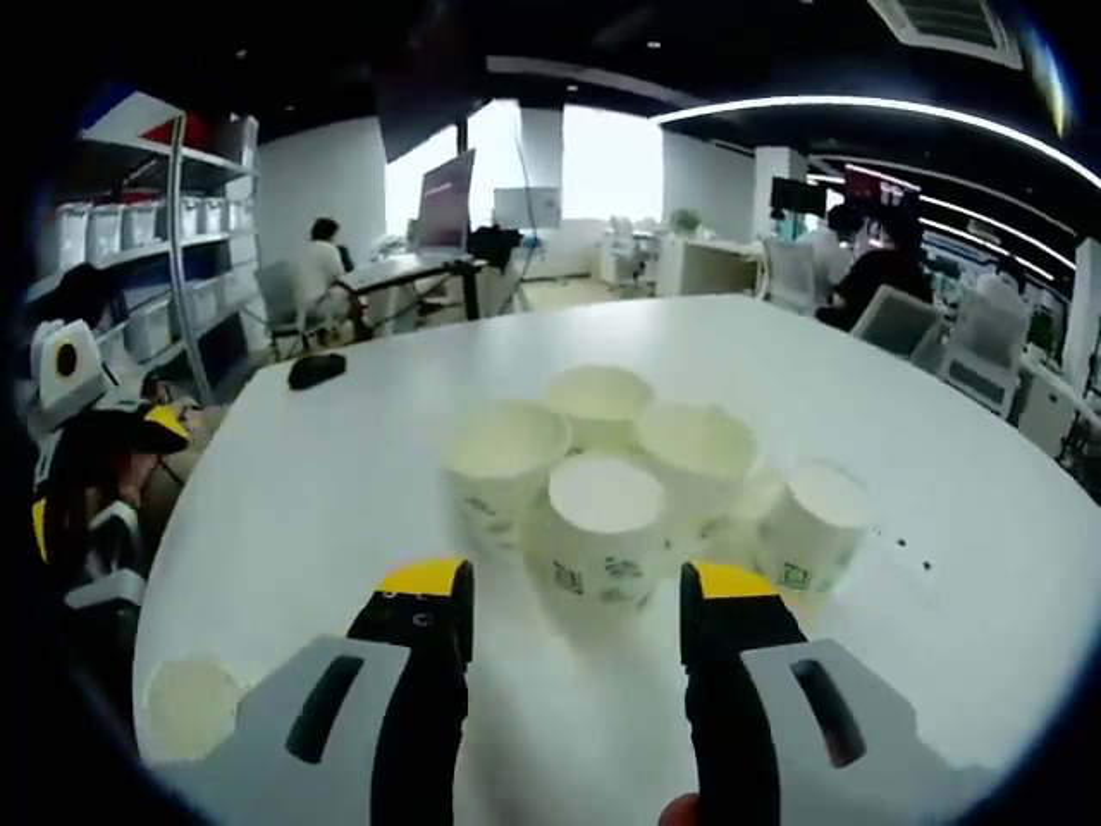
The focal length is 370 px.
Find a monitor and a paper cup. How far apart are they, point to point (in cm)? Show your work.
Monitor: at (444, 188), depth ≈ 72.5 cm
Paper cup: at (597, 396), depth ≈ 24.1 cm
Difference in the image plane ≈ 60.0 cm
Depth difference = 72.5 - 24.1 = 48.4 cm
Distance = sqrt(difference in the image plane^2 + depth difference^2) = sqrt(60.0^2 + 48.4^2) = 77.1 cm
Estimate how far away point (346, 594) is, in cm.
17.2
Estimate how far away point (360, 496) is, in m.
0.25
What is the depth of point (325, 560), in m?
0.19
